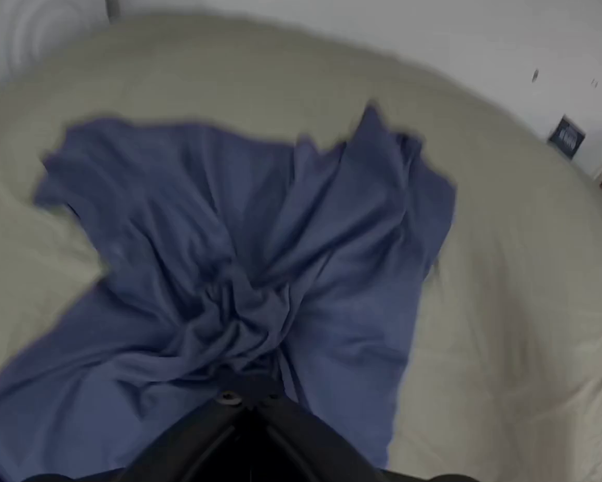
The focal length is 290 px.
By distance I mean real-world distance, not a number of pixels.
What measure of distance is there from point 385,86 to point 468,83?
1.670 feet

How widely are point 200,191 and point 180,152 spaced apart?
0.060 metres

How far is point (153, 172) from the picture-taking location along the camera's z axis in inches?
10.54

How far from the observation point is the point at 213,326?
0.610 feet

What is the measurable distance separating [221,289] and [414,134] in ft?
1.300

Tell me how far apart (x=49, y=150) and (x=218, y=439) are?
0.379 meters

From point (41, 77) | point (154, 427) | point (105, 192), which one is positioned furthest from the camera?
point (41, 77)

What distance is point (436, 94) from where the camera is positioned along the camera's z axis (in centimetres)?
59.6

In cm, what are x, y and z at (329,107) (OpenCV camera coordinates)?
(4.8, -20.2, 42.2)

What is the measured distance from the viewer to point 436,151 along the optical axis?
43.7 centimetres

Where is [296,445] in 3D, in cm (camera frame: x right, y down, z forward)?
(0.1, 5.3, 6.5)

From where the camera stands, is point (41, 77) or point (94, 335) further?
point (41, 77)

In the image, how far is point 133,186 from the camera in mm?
252

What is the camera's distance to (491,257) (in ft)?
1.119

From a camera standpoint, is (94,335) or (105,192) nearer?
(94,335)

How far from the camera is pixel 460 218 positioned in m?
0.360

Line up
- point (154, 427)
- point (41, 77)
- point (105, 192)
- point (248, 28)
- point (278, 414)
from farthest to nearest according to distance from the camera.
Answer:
point (248, 28), point (41, 77), point (105, 192), point (154, 427), point (278, 414)

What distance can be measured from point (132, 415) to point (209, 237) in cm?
15.1

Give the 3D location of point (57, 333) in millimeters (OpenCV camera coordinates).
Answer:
(-180, 70, 161)

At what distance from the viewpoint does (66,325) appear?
16.7 cm

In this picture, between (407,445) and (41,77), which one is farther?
(41,77)

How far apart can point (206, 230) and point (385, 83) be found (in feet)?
1.650

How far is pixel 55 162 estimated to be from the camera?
0.811ft
